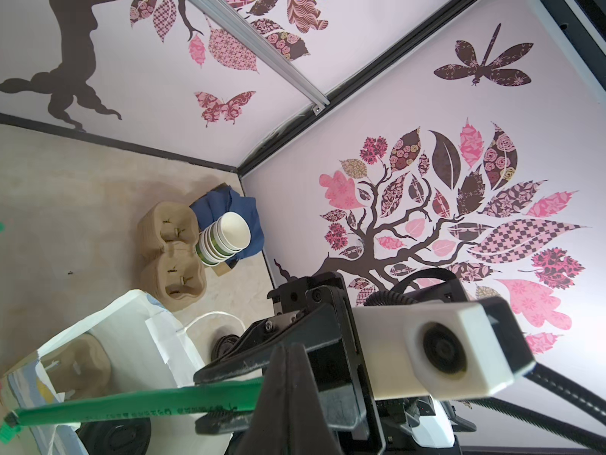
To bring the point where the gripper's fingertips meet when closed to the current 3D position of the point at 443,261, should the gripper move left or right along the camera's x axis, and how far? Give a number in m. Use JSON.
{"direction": "right", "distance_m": 0.392}

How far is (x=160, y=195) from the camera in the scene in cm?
67.4

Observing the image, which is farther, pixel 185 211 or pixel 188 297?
pixel 185 211

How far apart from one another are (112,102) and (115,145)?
116 mm

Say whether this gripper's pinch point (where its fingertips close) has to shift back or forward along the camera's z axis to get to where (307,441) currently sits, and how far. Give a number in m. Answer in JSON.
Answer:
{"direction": "back", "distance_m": 0.038}

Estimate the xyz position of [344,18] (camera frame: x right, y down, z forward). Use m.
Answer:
(0.100, -0.473, 0.604)

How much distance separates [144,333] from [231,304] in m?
0.40

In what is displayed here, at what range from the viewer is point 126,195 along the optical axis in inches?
23.35

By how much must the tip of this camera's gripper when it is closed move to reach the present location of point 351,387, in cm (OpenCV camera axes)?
(3.4, 3.5, 4.9)

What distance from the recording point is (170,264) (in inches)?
20.57

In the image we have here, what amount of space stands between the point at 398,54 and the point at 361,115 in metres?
0.18

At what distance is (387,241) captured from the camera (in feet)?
2.63

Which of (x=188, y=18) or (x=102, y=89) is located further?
(x=102, y=89)

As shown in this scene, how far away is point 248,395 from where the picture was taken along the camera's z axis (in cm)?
12.1

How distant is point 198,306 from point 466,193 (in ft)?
2.48

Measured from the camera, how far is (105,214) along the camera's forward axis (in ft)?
1.76

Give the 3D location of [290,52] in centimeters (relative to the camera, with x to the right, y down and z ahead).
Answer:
(-3.4, -42.2, 63.6)

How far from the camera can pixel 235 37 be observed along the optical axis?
49.9cm

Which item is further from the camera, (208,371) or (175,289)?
(175,289)

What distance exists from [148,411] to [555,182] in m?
0.84

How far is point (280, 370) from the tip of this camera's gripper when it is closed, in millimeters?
17

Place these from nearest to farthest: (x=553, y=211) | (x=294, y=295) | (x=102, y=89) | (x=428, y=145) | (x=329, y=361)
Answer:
1. (x=329, y=361)
2. (x=294, y=295)
3. (x=102, y=89)
4. (x=553, y=211)
5. (x=428, y=145)

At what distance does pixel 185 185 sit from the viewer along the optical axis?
29.94 inches

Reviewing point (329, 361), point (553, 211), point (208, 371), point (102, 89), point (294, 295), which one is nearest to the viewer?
point (208, 371)

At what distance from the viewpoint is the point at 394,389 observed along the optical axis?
0.16 m

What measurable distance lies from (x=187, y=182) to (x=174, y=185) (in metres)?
0.05

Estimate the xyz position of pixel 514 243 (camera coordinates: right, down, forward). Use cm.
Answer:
(51.4, 3.5, 66.0)
